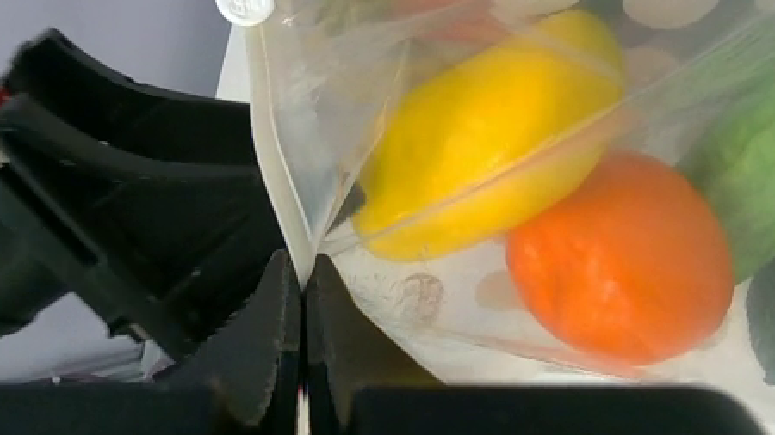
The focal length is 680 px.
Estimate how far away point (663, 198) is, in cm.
24.1
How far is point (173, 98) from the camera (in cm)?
28.4
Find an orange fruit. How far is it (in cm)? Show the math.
Pixel: (624, 267)
Edges: (551, 332), (707, 206)
Size in the image = √((707 − 551)² + (332 − 206)²) = 201 px
Physical size ≈ 7.2 cm
Distance = focal length × physical size ÷ size in the image = 680 × 7.2 ÷ 201 = 24.4 cm
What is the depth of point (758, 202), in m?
0.245
